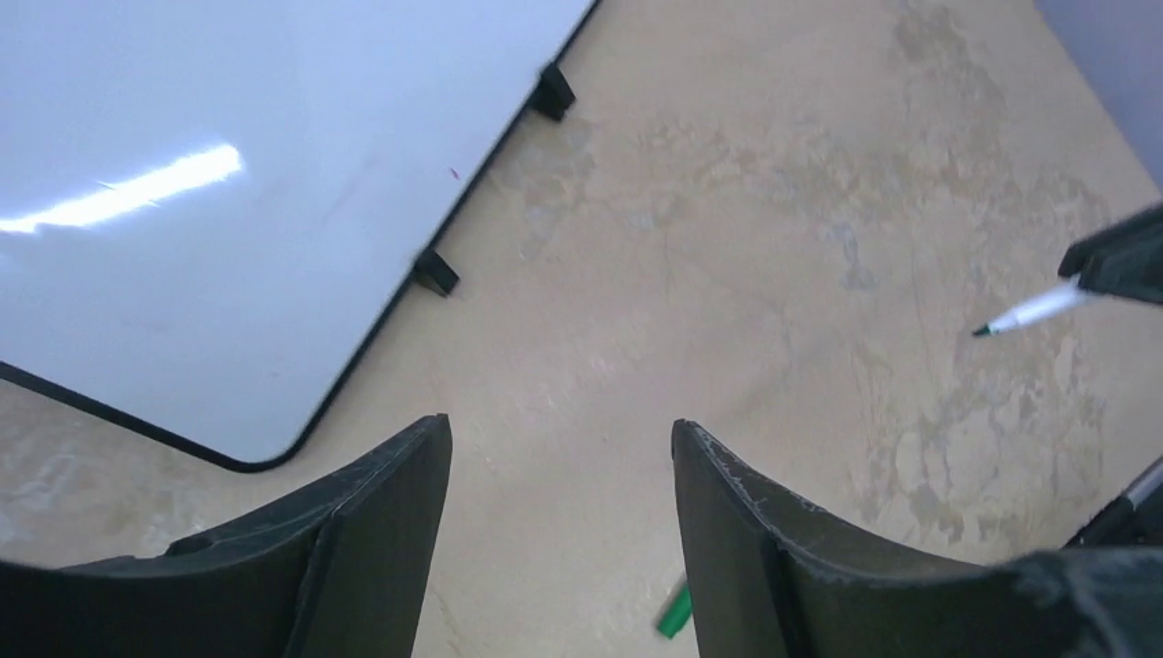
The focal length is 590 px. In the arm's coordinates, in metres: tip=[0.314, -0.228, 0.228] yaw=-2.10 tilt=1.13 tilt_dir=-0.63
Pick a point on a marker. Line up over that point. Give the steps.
Marker: at (1067, 295)
Going straight down, the gripper lands at: (497, 471)
Error right in the image ≈ 0.171 m
Error up in the image ≈ 0.050 m
Image right, in the arm's axes = (cos(yaw), sin(yaw)) = (cos(-2.10), sin(-2.10)) = (-0.505, -0.863)
Image up, in the arm's axes = (-sin(yaw), cos(yaw)) = (0.863, -0.505)
Move = error right * image right + error up * image up = 0.171 * (-0.505, -0.863) + 0.050 * (0.863, -0.505) = (-0.043, -0.173) m
Target = tip + move = (0.314, -0.228) + (-0.043, -0.173) = (0.271, -0.401) m
Distance to move = sqrt((-0.043)^2 + (-0.173)^2) = 0.178 m
Lined up before the move (within 0.02 m)? 0.178 >= 0.02, so no
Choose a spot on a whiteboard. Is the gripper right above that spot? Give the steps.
Whiteboard: at (248, 143)
Going straight down, the gripper lands at: (497, 471)
Error right in the image ≈ -0.131 m
Error up in the image ≈ 0.146 m
Image right, in the arm's axes = (cos(yaw), sin(yaw)) = (cos(-2.10), sin(-2.10)) = (-0.505, -0.863)
Image up, in the arm's axes = (-sin(yaw), cos(yaw)) = (0.863, -0.505)
Move = error right * image right + error up * image up = -0.131 * (-0.505, -0.863) + 0.146 * (0.863, -0.505) = (0.192, 0.039) m
Target = tip + move = (0.314, -0.228) + (0.192, 0.039) = (0.506, -0.189) m
Distance to move = sqrt(0.192^2 + 0.039^2) = 0.196 m
Lined up (within 0.02 m)? 0.196 >= 0.02, so no
